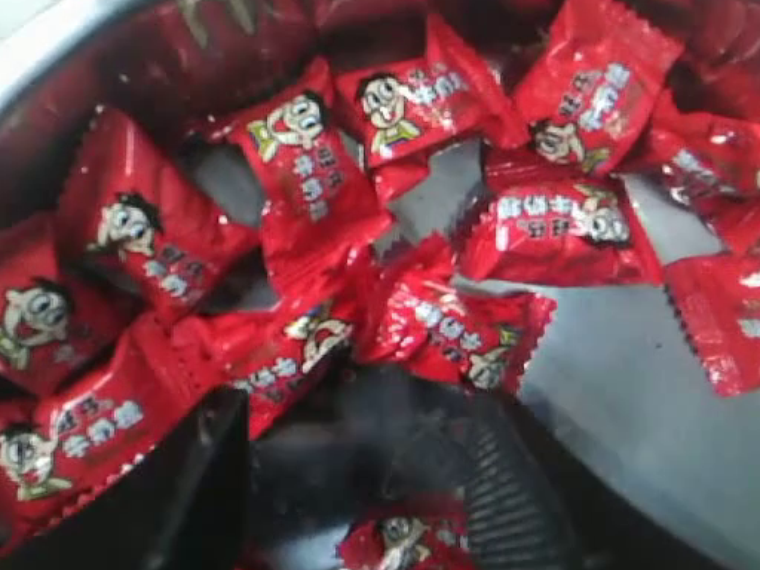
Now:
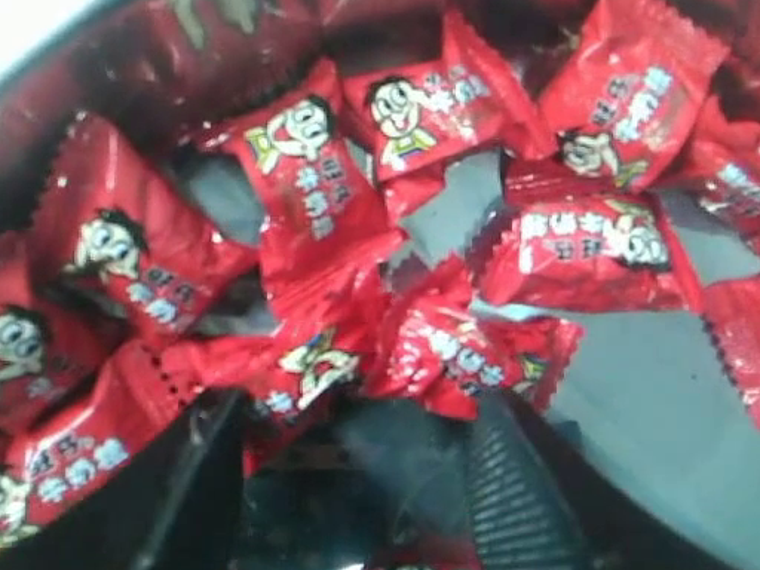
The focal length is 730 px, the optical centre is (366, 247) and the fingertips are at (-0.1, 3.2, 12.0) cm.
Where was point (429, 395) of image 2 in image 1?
[414, 360]
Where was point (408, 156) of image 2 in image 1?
[395, 145]
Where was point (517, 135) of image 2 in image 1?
[492, 126]
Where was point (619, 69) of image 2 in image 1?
[583, 65]
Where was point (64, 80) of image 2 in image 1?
[84, 79]
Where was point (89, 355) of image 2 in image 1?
[109, 326]
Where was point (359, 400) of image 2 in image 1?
[353, 364]
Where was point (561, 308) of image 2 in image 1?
[535, 282]
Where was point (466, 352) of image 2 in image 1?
[448, 321]
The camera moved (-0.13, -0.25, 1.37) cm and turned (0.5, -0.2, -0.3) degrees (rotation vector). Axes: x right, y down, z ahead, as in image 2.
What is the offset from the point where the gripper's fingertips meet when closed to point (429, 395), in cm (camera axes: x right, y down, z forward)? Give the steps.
In image 1: (414, 360)
Lens distortion: small
With the camera's turn undone = (414, 360) rotated by (-0.5, 0.2, 0.3) degrees = (416, 367)
Disparity in y = 367 - 395 = -28 px
Pixels from centre = 367 - 247 = 120 px
Depth = (focal length · move down - pixels from centre · move ahead) / disparity = (730 · (-0.25) - 120 · 1.37) / (-28) = (-182.5 - 164.4) / (-28) = -346.9 / (-28) = 12.4 cm
Right of the camera = (x - centre x) · depth / focal length = (429 - 366) · 12.4 / 730 = 1.1 cm
Down from the camera = (y - centre y) · depth / focal length = (395 - 247) · 12.4 / 730 = 2.5 cm
From the fingertips = (right, down, depth) - fingertips = (1.1, 2.5, 12.4) - (-0.1, 3.2, 12.0) = (1.2, -0.7, 0.4) cm
If I closed now, would that point be between the fingertips? maybe
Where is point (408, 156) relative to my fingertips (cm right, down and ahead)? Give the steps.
In image 1: (395, 145)
Lens distortion: small
With the camera's turn undone = (395, 145) rotated by (-0.5, 0.2, 0.3) degrees = (398, 152)
Disparity in x = 398 - 408 = -10 px
Pixels from centre = 398 - 366 = 32 px
Depth = (focal length · move right - pixels from centre · move ahead) / disparity = (730 · (-0.13) - 32 · 1.37) / (-10) = (-94.9 - 43.84) / (-10) = -138.74 / (-10) = 13.9 cm
Right of the camera = (x - centre x) · depth / focal length = (408 - 366) · 13.9 / 730 = 0.8 cm
Down from the camera = (y - centre y) · depth / focal length = (156 - 247) · 13.9 / 730 = -1.7 cm
From the fingertips = (right, down, depth) - fingertips = (0.8, -1.7, 13.9) - (-0.1, 3.2, 12.0) = (0.9, -4.9, 1.9) cm
If I closed now, would that point be between the fingertips? no
